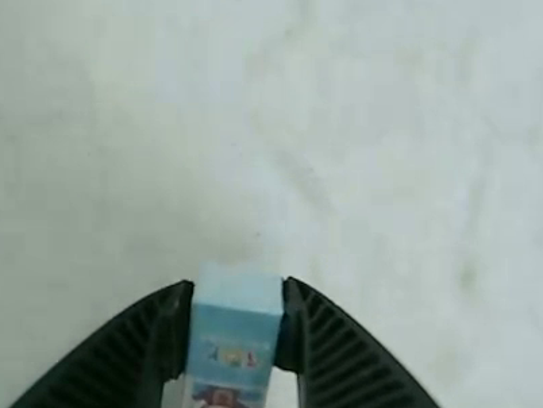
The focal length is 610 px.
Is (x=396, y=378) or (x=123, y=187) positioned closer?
(x=396, y=378)

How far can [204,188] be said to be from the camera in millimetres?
157

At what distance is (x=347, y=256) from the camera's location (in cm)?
15.5

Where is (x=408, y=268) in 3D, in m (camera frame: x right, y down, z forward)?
(0.034, 0.016, 0.154)

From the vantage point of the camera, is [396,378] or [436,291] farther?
[436,291]

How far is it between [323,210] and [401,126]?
28 mm

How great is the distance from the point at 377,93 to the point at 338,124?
0.040 ft

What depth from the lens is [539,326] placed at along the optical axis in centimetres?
15.2

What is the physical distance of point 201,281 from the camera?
0.419ft

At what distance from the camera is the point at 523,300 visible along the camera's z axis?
0.152 meters

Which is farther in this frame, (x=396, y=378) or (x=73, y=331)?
(x=73, y=331)

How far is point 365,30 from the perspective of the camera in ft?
0.499

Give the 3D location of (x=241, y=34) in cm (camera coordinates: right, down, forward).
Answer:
(-0.8, -4.3, 15.5)

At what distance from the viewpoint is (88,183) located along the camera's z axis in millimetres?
160

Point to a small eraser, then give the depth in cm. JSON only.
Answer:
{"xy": [231, 353], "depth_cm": 12.4}

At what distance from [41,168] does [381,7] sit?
97mm

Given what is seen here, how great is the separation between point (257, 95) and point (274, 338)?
64 millimetres

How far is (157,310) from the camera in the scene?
12.2cm
